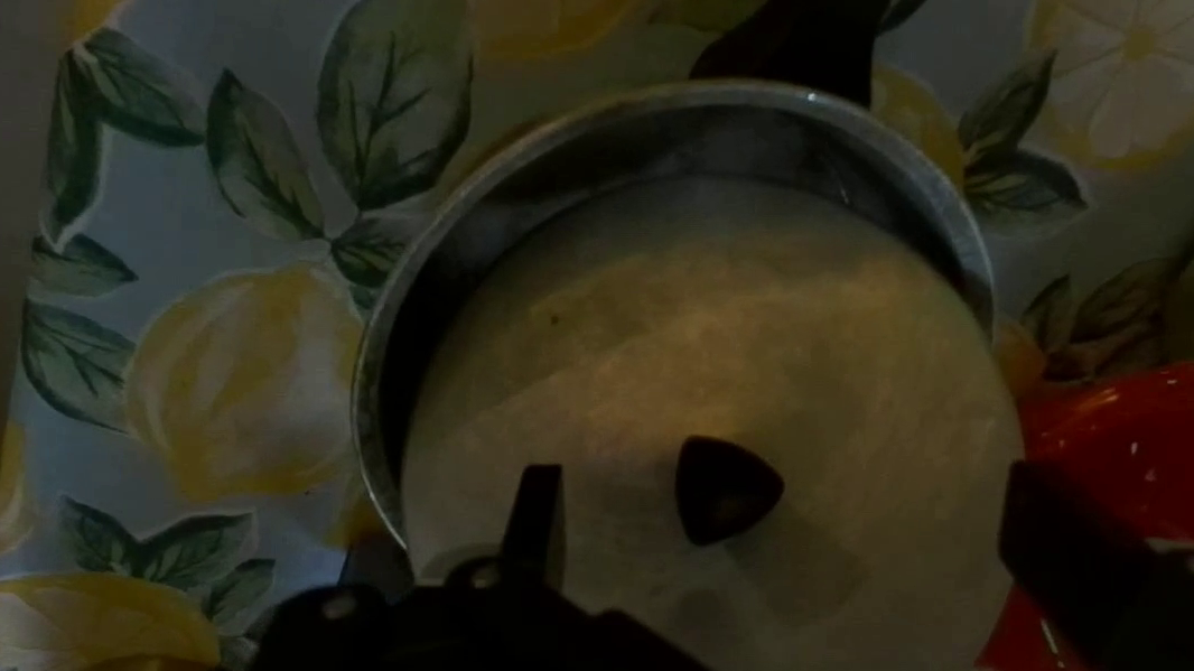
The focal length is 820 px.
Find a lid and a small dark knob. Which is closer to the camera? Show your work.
Lid: pixel (706, 308), depth: about 19.9 cm
Small dark knob: pixel (726, 480), depth: about 16.2 cm
Compare the depths: 16.2 < 19.9
Closer to the camera: small dark knob
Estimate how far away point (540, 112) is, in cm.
21.5
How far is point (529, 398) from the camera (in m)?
0.197
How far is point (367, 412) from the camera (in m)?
0.194
